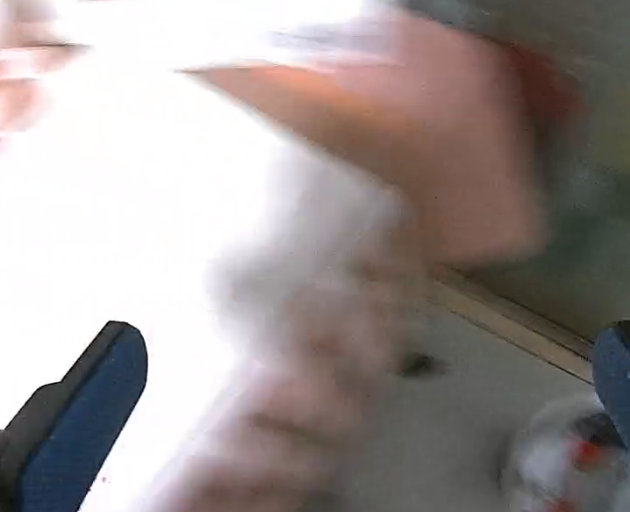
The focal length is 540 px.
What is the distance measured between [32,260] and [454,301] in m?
0.919

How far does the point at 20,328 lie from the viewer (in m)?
0.279

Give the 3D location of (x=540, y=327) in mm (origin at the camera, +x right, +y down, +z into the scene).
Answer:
(460, 159, 1043)

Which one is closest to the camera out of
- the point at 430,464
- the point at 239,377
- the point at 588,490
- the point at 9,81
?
the point at 239,377

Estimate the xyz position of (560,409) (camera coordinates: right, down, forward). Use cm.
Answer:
(36.7, 24.9, 74.5)

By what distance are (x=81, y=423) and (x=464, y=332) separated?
40.91 inches

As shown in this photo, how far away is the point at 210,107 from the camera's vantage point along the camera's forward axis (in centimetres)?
30.2

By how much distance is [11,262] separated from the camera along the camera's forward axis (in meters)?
0.293

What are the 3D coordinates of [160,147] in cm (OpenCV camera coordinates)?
(-9.0, -6.0, 29.8)

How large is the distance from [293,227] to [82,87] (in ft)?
0.598

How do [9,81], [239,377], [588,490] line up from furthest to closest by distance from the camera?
[588,490] > [9,81] > [239,377]

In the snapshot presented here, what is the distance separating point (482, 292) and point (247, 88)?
88.4 cm

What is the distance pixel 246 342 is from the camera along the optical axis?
0.263 metres

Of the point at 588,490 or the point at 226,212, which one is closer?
the point at 226,212

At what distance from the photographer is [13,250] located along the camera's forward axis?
0.295 m

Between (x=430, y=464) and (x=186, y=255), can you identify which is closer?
(x=186, y=255)

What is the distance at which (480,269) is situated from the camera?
105.8cm

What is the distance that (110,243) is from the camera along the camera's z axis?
28.5cm

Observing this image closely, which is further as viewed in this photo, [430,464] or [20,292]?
[430,464]

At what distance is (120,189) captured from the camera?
294mm

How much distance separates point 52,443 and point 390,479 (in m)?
1.002

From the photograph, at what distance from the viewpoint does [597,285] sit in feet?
2.609

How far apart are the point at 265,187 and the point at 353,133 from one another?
6.5 centimetres
